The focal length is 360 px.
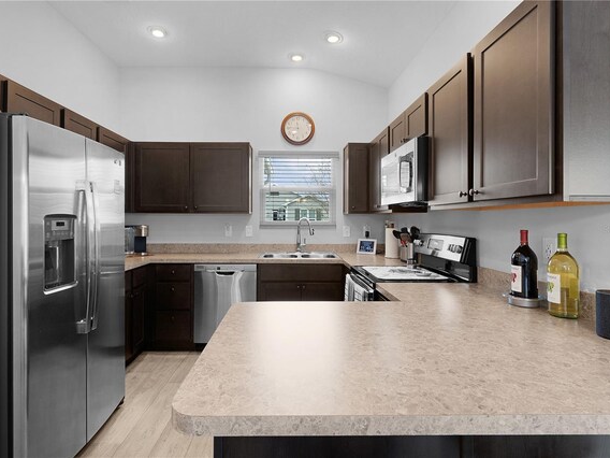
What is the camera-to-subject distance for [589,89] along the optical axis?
1096 millimetres

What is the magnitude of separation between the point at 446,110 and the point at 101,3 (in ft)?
9.00

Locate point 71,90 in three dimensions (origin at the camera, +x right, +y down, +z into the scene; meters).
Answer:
(-1.99, -1.18, 3.03)

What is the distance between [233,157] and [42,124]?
2.17m

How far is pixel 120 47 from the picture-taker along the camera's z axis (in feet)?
11.4

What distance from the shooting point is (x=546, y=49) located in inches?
45.0

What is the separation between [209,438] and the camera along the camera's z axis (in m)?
2.12

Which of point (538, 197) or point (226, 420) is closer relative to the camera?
point (226, 420)

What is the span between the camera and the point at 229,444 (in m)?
0.86

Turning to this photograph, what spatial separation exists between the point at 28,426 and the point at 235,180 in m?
2.59

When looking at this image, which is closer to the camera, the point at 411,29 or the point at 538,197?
the point at 538,197

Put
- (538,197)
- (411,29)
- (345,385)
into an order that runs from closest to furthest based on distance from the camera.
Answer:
1. (345,385)
2. (538,197)
3. (411,29)

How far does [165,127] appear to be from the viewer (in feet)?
12.9

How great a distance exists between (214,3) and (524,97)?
97.8 inches

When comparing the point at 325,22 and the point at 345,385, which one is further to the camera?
the point at 325,22

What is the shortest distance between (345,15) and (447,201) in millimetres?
1866

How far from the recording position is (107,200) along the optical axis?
209 cm

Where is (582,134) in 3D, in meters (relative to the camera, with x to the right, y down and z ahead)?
(0.83, -0.28, 1.09)

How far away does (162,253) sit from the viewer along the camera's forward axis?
12.8 ft

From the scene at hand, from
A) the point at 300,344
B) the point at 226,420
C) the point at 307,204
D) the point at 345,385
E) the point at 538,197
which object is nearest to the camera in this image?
the point at 226,420

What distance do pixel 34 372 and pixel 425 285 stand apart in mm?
1900

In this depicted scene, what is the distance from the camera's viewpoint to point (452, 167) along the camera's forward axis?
5.86 feet

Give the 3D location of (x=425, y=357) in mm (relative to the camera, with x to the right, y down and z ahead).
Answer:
(310, 329, 933)
